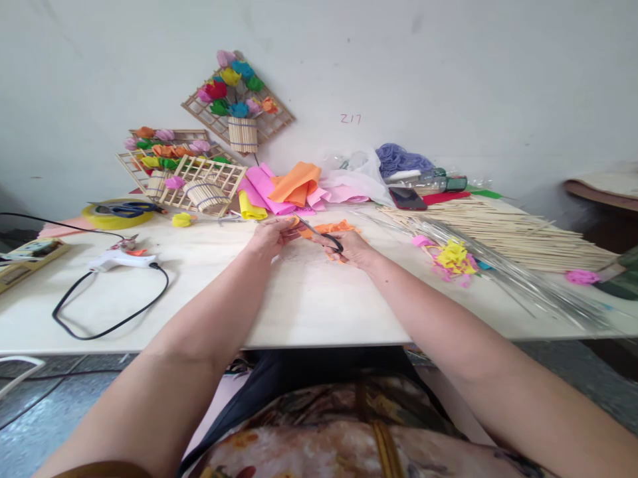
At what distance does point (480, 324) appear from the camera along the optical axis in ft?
0.756

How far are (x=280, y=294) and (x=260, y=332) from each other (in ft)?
0.244

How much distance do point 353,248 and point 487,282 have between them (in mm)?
243

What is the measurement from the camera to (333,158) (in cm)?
67.9

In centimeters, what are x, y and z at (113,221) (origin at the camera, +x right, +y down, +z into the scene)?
(-49.7, -5.7, 47.9)

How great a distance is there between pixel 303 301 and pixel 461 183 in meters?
0.638

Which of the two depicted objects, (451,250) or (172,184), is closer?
(451,250)

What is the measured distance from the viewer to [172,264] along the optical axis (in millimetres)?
373

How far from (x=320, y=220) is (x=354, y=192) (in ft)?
0.569

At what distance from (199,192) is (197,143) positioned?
244 mm

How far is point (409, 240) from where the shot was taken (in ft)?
1.548

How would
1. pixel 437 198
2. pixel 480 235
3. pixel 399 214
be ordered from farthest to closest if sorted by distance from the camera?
pixel 437 198 → pixel 399 214 → pixel 480 235

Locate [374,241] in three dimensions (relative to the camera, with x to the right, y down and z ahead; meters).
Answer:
(0.120, 0.009, 0.459)

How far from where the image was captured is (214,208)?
0.528m

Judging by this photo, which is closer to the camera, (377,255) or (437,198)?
(377,255)

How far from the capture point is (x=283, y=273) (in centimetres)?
36.4

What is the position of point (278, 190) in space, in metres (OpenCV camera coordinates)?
(-0.106, -0.169, 0.537)

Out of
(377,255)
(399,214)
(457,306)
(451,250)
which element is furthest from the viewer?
(399,214)

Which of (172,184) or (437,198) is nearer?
(172,184)

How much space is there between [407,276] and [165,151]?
705 millimetres

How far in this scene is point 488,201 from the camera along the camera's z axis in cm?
64.9

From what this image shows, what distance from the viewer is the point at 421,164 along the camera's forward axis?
652 mm

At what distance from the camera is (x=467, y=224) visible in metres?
0.501
